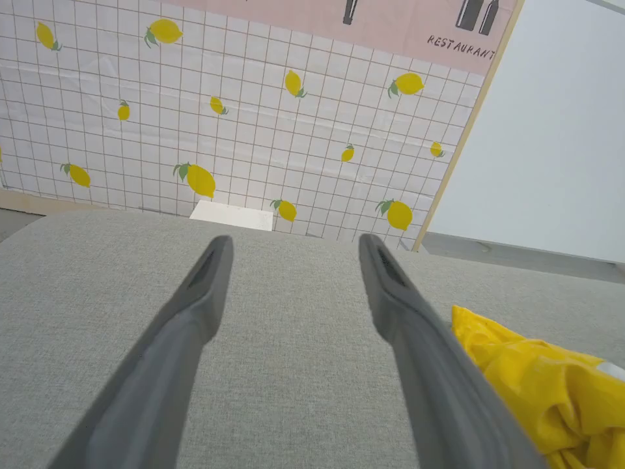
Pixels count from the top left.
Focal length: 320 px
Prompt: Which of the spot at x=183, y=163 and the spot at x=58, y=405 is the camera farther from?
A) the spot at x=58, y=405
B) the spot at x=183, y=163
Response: B

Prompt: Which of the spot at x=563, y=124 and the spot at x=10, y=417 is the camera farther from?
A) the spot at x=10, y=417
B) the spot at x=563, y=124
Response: B

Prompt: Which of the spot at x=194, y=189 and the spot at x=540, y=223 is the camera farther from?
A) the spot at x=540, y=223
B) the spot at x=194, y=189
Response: A

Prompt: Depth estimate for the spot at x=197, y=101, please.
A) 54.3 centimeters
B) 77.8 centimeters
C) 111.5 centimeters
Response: B

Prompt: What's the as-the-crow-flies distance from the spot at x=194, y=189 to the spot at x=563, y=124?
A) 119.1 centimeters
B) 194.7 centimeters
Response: A

